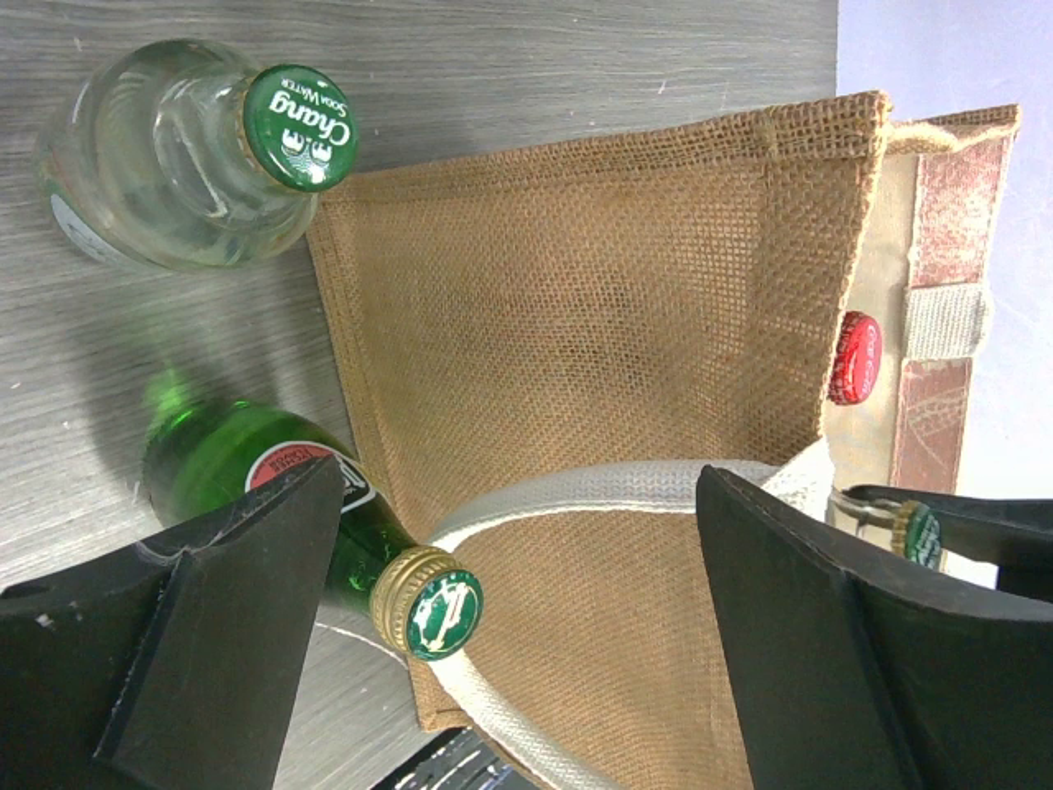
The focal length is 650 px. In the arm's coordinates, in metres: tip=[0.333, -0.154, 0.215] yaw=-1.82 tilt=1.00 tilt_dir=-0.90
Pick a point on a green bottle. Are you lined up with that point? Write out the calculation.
Green bottle: at (214, 451)
Where the gripper would land if lowered vertically: (215, 382)
Gap right in the image ≈ -0.025 m
Gap up in the image ≈ -0.016 m
Image right, in the arm's axes = (cos(yaw), sin(yaw)) = (cos(-1.82), sin(-1.82)) = (-0.247, -0.969)
Image up, in the arm's axes = (-sin(yaw), cos(yaw)) = (0.969, -0.247)
Move = gap right · image right + gap up · image up = -0.025 · (-0.247, -0.969) + (-0.016) · (0.969, -0.247) = (-0.009, 0.028) m
Target = tip + move = (0.333, -0.154) + (-0.009, 0.028) = (0.324, -0.126) m
Length of the move = √((-0.009)² + 0.028²) = 0.029 m
Lined up (within 0.02 m)? 0.029 ≥ 0.02, so no
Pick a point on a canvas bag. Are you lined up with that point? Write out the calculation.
Canvas bag: at (622, 297)
Where the gripper would land if lowered vertically: (215, 382)
Gap right in the image ≈ 0.068 m
Gap up in the image ≈ 0.040 m
Image right, in the arm's axes = (cos(yaw), sin(yaw)) = (cos(-1.82), sin(-1.82)) = (-0.247, -0.969)
Image up, in the arm's axes = (-sin(yaw), cos(yaw)) = (0.969, -0.247)
Move = gap right · image right + gap up · image up = 0.068 · (-0.247, -0.969) + 0.040 · (0.969, -0.247) = (0.022, -0.076) m
Target = tip + move = (0.333, -0.154) + (0.022, -0.076) = (0.355, -0.230) m
Length of the move = √(0.022² + (-0.076)²) = 0.079 m
Lined up (within 0.02 m)? 0.079 ≥ 0.02, so no
